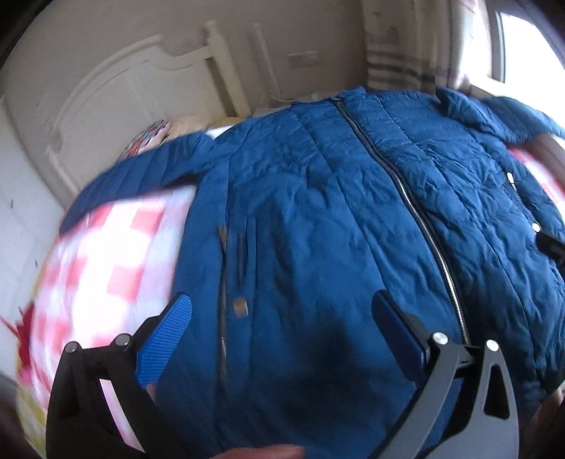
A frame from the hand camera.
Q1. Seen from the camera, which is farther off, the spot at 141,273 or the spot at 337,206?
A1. The spot at 141,273, by depth.

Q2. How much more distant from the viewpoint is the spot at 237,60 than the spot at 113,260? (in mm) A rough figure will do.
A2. That's about 577 millimetres.

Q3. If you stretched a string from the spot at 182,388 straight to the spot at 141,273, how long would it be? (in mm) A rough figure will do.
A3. Around 187 millimetres.

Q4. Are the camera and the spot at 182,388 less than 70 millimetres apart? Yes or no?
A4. No.

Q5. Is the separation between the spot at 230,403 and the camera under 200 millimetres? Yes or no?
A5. Yes.

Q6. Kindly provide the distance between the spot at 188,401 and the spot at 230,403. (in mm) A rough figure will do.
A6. Close to 37 millimetres.

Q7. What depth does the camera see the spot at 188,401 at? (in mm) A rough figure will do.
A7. The spot at 188,401 sits about 130 millimetres away.

